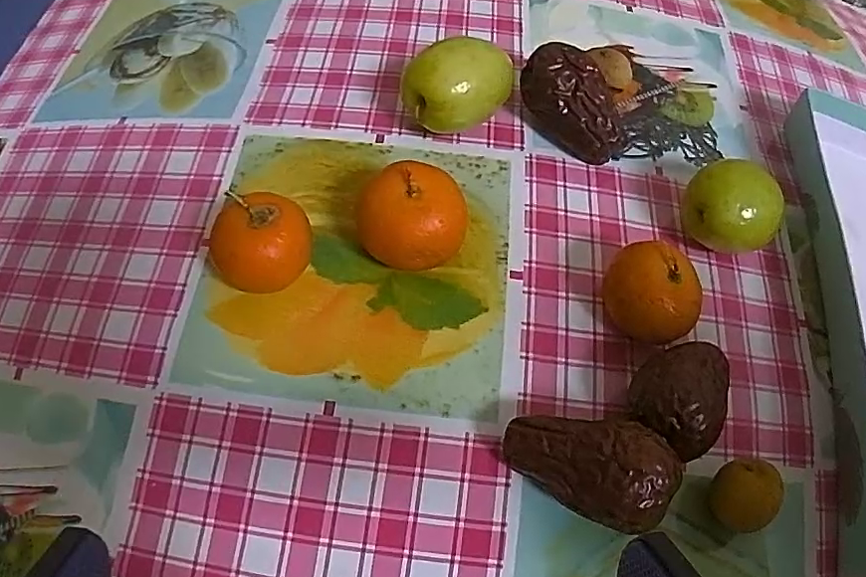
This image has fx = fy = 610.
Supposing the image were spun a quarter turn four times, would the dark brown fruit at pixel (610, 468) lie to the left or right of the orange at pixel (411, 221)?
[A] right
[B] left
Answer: [A] right
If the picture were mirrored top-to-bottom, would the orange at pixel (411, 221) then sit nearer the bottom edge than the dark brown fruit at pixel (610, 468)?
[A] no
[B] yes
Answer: [B] yes
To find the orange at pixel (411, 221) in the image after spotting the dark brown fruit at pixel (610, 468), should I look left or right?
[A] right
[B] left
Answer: [B] left
